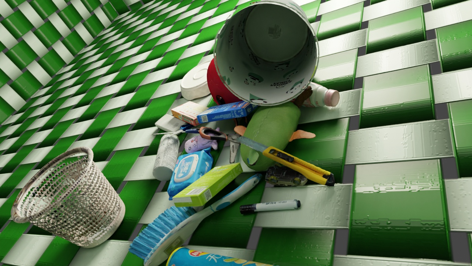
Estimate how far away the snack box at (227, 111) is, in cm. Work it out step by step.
Edges: (196, 116), (257, 106)
Real span across the line of sight: about 17.3 cm
Span in the image = sqrt((257 - 196)^2 + (116 - 106)^2) = 62 px
Focal length: about 340 px
Distance = focal length * real span / span in the image = 340 * 17.3 / 62 = 94.9 cm
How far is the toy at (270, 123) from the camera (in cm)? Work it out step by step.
Edges: (240, 135), (310, 87)
Real span across the line of sight: about 20.1 cm
Span in the image = sqrt((310 - 240)^2 + (135 - 87)^2) = 85 px
Distance = focal length * real span / span in the image = 340 * 20.1 / 85 = 80.4 cm
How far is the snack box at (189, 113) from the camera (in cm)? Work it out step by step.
Edges: (171, 111), (199, 123)
Real span across the line of sight: about 9.6 cm
Span in the image = sqrt((199 - 171)^2 + (123 - 111)^2) = 30 px
Distance = focal length * real span / span in the image = 340 * 9.6 / 30 = 108.8 cm
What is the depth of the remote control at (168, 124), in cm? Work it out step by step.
Edges: (154, 124), (185, 123)
Real span across the line of sight: about 10.3 cm
Span in the image = sqrt((185 - 154)^2 + (124 - 123)^2) = 31 px
Distance = focal length * real span / span in the image = 340 * 10.3 / 31 = 113.0 cm
